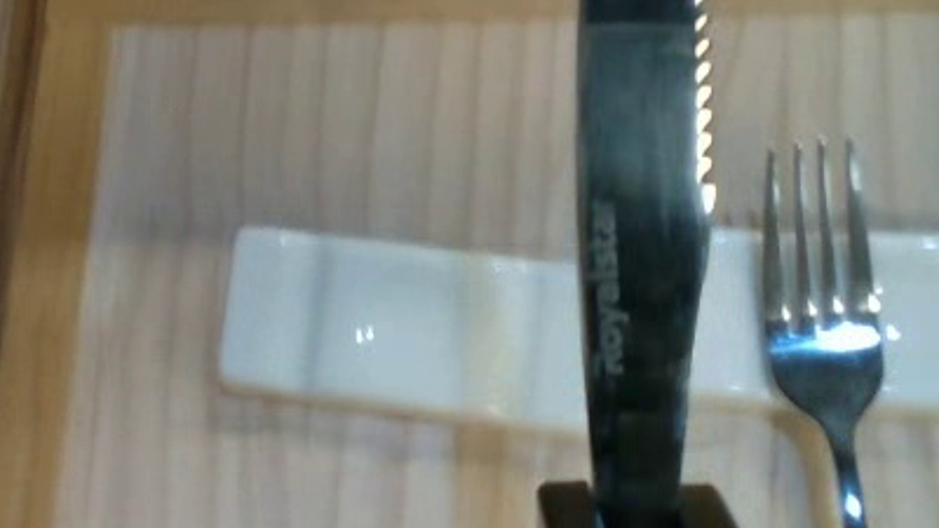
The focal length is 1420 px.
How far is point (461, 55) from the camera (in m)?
0.41
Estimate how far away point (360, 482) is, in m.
0.39
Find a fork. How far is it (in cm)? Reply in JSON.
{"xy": [822, 308], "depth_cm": 35.2}
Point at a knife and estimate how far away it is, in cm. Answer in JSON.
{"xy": [646, 156], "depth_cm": 15.8}
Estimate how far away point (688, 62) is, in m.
0.15
